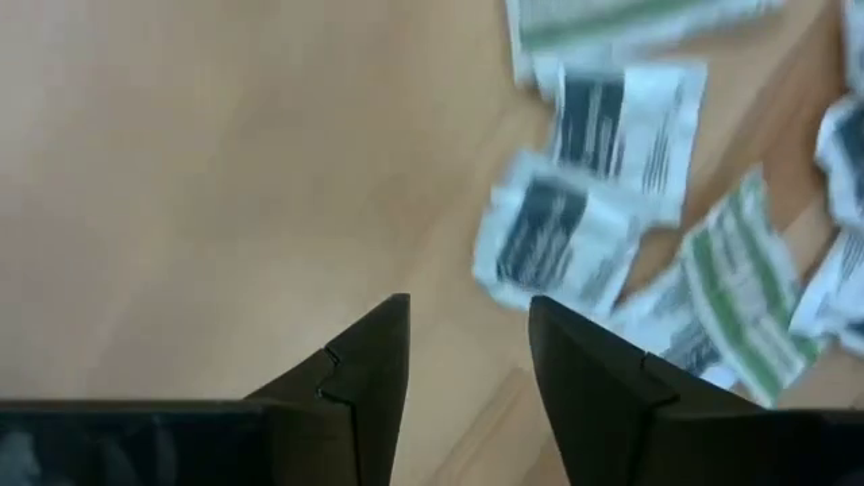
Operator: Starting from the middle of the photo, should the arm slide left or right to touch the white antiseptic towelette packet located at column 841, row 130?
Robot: right
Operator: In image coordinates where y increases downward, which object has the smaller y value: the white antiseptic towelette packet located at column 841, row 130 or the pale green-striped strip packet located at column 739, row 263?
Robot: the white antiseptic towelette packet
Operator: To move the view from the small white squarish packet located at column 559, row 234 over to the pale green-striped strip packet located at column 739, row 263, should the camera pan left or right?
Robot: right
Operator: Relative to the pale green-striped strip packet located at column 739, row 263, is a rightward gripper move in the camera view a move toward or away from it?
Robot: toward
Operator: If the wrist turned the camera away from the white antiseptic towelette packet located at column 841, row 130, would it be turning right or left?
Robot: left
